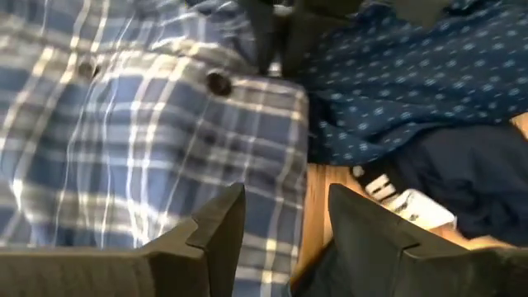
For pointing at the cloth seen at (398, 78), the required shift in the wrist image is up.
Counting only the direction the gripper points, the cloth seen at (398, 78) is ahead of the jaw tips by 4.5 inches.
Depth-wise, along the approach, the white label seen at (413, 205) lies in front of the fingers by 2.6 inches.
The gripper-frame vertical offset from the gripper line to the white label seen at (413, 205) comes out to 1.8 inches down.
